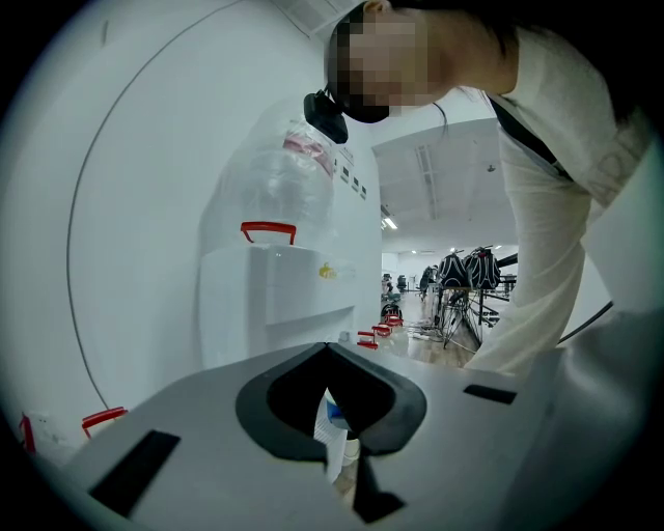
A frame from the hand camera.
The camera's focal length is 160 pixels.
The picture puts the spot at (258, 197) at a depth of 0.29 m.
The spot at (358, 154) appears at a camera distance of 1.01 m.
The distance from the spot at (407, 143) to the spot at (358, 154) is 0.91 m.
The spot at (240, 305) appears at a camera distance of 0.17 m.
